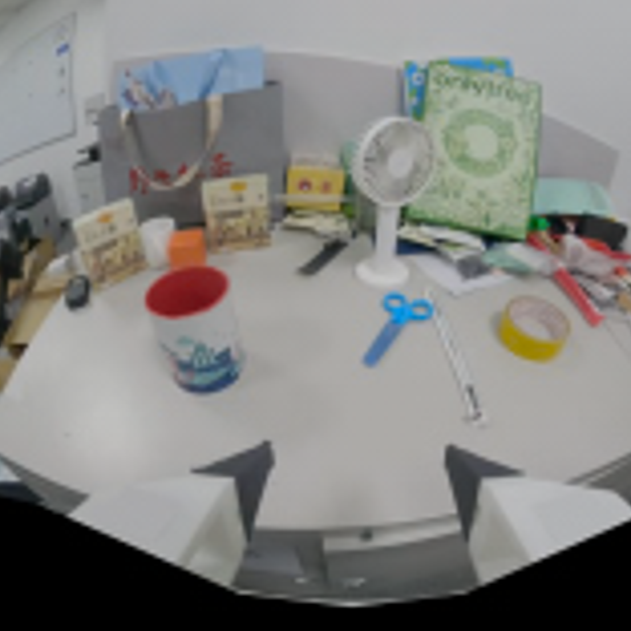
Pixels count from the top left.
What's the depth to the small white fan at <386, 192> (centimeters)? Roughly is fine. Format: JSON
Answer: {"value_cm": 38}
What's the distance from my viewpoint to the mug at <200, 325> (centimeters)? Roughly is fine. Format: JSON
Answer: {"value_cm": 27}
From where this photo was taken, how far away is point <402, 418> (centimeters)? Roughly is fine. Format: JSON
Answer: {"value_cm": 29}
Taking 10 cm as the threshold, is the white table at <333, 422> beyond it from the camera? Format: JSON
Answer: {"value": true}
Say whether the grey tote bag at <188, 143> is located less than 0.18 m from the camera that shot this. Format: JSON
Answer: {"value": false}
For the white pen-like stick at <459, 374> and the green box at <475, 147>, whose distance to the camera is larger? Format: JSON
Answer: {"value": "green box"}
